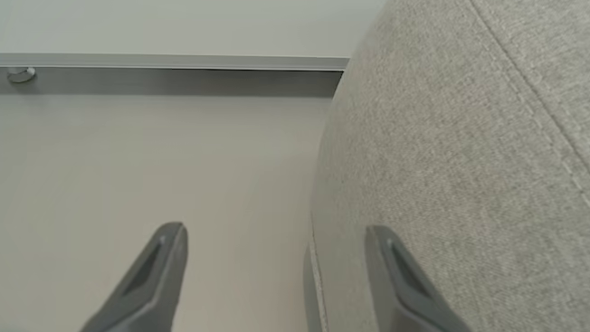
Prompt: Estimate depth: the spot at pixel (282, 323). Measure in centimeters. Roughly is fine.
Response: 43cm

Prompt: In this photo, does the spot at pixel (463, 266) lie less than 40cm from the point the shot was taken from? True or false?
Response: True

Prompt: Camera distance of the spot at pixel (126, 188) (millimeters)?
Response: 519mm

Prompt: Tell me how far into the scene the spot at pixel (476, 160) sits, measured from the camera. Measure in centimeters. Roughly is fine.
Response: 17cm

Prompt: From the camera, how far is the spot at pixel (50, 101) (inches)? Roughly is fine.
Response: 24in

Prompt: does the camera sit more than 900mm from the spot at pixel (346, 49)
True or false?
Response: False

